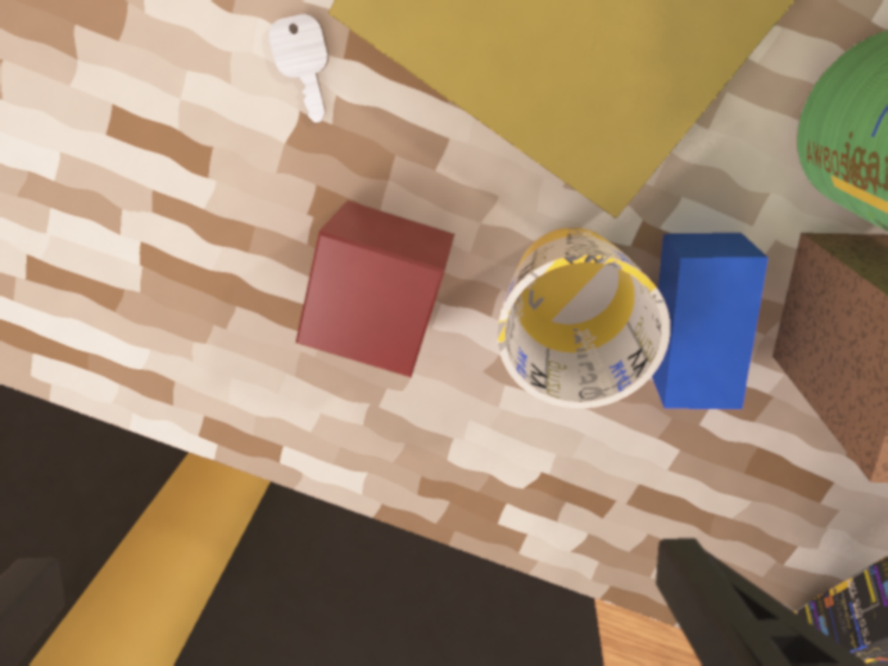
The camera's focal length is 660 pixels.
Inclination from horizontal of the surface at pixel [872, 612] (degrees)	90
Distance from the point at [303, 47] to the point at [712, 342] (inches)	7.8
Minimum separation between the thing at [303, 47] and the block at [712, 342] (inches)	5.9
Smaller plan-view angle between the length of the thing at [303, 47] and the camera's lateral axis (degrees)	79
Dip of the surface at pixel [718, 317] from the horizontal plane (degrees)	0
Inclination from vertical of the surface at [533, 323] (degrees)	9
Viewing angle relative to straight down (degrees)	26
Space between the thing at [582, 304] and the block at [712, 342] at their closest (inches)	0.4
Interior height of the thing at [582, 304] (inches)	2.2
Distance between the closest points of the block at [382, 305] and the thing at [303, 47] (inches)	1.3
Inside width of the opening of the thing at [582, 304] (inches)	2.2
